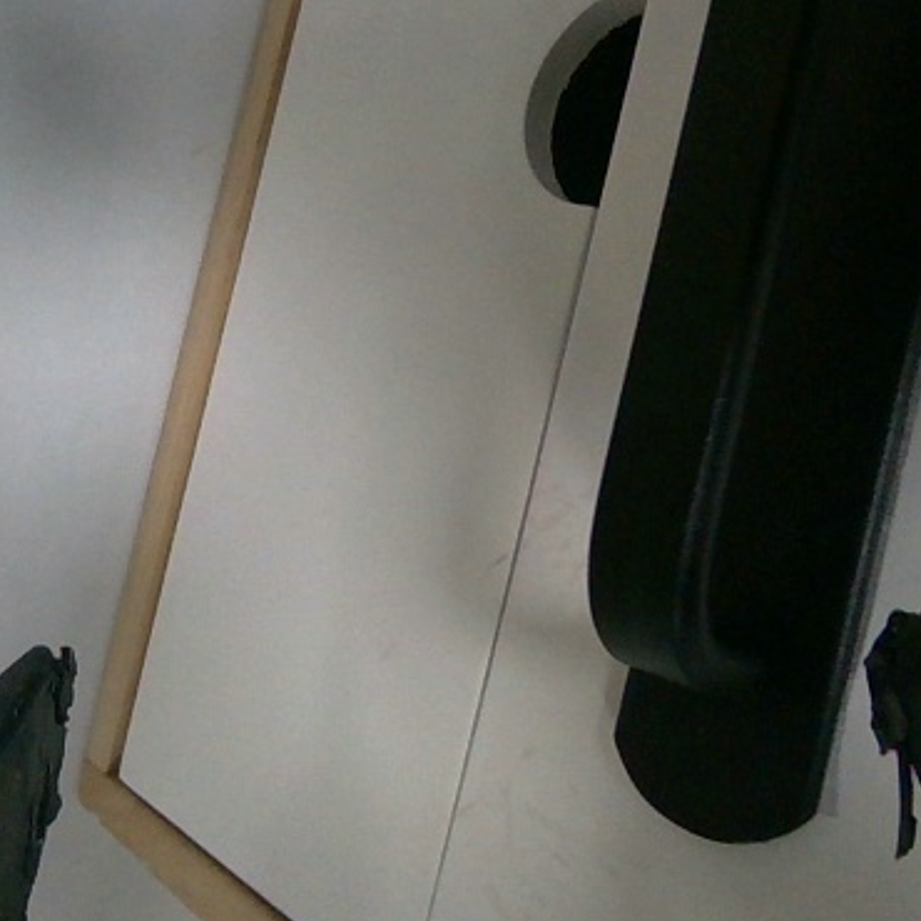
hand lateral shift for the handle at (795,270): right: 1.6 inches
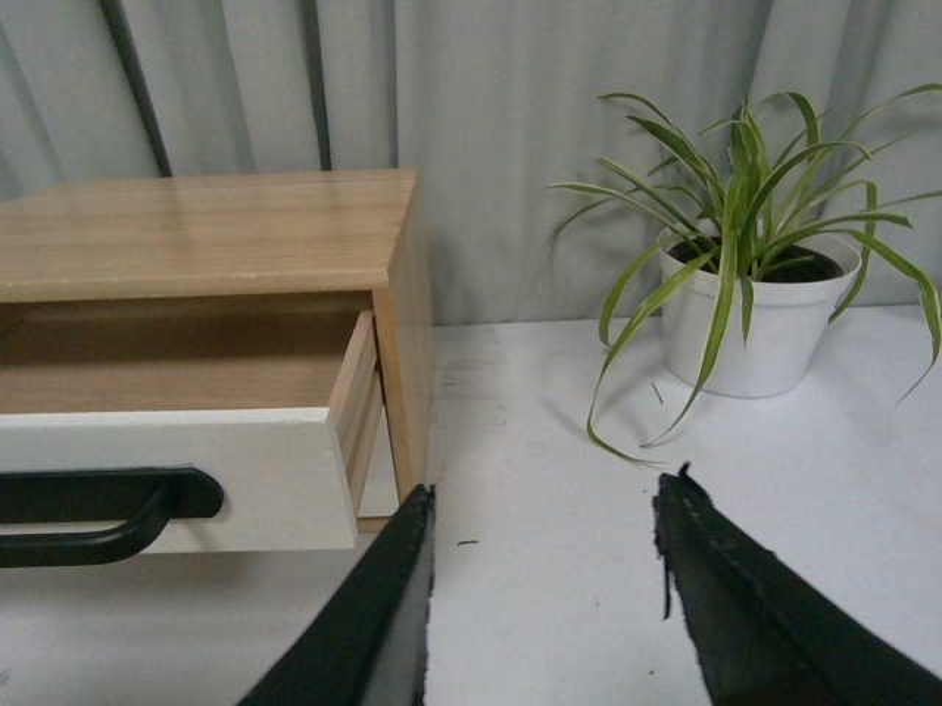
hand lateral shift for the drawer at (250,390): left: 5.9 inches
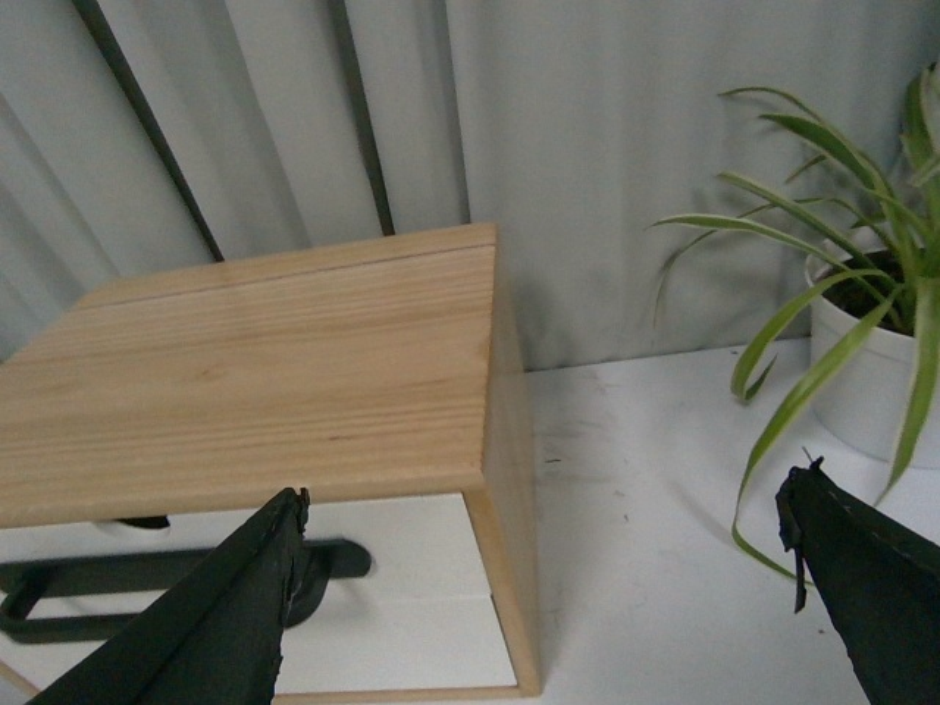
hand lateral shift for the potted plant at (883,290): right: 11.6 inches
